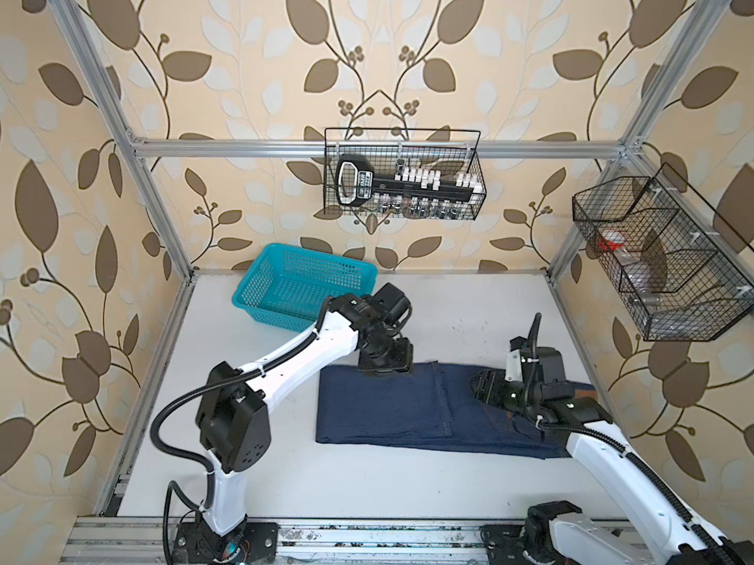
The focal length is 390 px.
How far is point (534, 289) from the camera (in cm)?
121.3
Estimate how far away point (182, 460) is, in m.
0.51
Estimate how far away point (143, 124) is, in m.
0.91
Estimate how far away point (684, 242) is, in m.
0.75
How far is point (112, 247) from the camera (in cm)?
91.1
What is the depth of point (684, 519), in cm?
43.0
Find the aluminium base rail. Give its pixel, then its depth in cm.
(106, 558), 73.9 cm
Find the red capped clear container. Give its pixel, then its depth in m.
(614, 239), 0.823 m
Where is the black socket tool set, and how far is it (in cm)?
(403, 190), 86.0 cm
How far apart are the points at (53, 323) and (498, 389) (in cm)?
85.0
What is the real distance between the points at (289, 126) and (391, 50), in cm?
27.6
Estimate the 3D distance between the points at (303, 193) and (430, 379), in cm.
59.0
